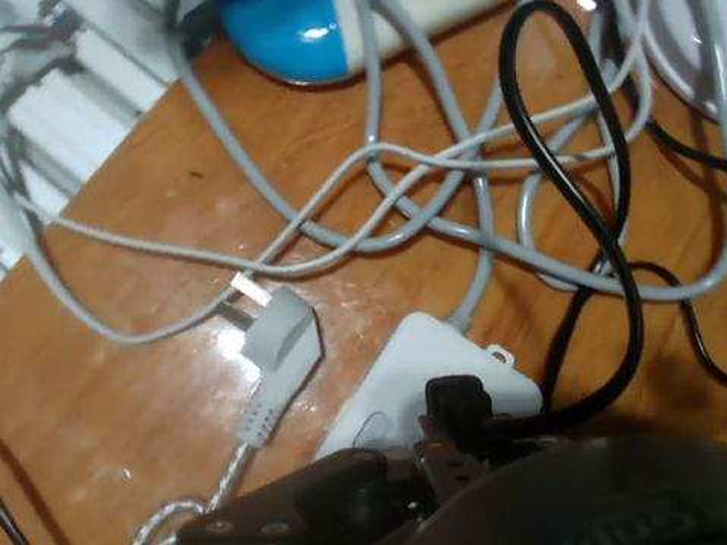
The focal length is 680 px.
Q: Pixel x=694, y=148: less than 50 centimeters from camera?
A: yep
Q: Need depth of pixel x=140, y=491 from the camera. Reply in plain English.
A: From the look of it, pixel x=140, y=491 is 30.9 centimeters from the camera.
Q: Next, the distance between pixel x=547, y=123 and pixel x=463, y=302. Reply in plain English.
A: The direct distance between pixel x=547, y=123 and pixel x=463, y=302 works out to 10.2 centimeters.
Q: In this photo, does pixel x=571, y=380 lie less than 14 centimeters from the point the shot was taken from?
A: nope
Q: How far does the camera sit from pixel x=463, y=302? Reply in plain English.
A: The camera is separated from pixel x=463, y=302 by 31.8 centimeters.
